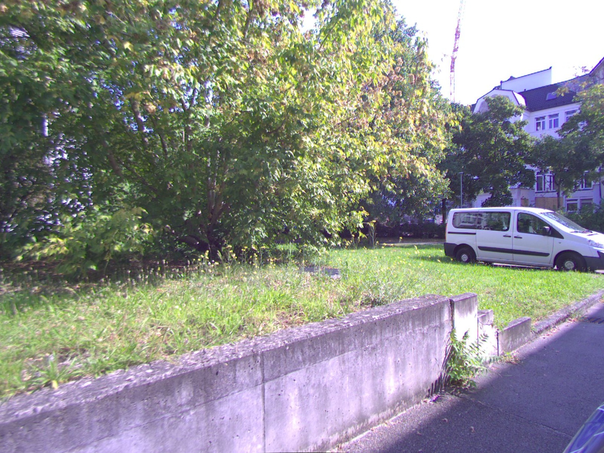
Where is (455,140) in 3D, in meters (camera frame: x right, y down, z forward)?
(11.68, -6.29, 28.22)

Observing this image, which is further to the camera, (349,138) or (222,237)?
(222,237)

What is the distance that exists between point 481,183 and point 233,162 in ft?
82.1

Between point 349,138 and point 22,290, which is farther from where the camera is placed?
point 349,138

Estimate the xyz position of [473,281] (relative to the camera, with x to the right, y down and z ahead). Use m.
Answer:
(3.35, 1.02, 7.28)

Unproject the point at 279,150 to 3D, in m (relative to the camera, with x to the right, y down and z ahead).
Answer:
(-0.27, -0.89, 4.54)

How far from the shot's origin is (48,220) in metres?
4.53

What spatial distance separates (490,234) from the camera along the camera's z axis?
1166cm

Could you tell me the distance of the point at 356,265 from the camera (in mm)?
5185

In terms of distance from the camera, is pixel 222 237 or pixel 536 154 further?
pixel 222 237

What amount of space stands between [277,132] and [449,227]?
972 cm

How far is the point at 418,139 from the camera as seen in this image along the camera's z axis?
20.6 feet

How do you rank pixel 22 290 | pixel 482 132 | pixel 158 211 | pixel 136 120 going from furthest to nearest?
pixel 482 132, pixel 136 120, pixel 158 211, pixel 22 290

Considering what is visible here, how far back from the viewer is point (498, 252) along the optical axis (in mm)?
11471

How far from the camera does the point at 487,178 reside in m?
25.4

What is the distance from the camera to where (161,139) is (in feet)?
18.7

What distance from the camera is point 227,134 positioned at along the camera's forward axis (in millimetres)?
6010

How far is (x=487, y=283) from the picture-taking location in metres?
7.28

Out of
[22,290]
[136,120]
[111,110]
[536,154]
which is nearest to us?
[22,290]

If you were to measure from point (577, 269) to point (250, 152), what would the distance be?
873 centimetres

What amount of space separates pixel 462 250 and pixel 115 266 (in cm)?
1066

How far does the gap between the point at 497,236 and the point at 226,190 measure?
32.3 feet

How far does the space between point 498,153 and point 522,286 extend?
23731mm
